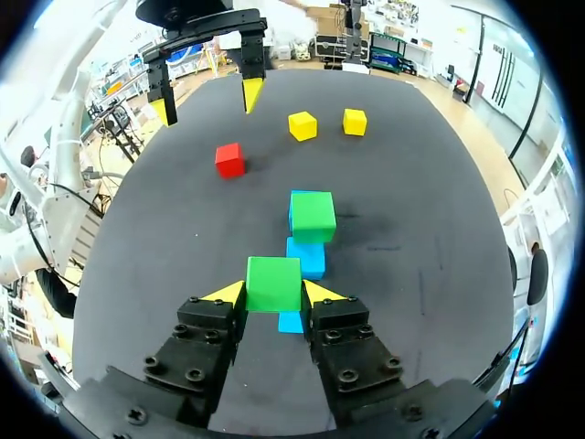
**Scanning this photo from top to bottom, which of the yellow cube located at <302, 123> or the green cube located at <272, 278> do you reach last?**
The green cube

**After mirroring the image left-to-right, which would appear higher, the yellow cube located at <302, 123> or the green cube located at <272, 278>?**
The yellow cube

**If this scene were split into depth-ordered layers for compositing, would the layer for the green cube located at <272, 278> sit above the layer for the yellow cube located at <302, 123>?**
Yes

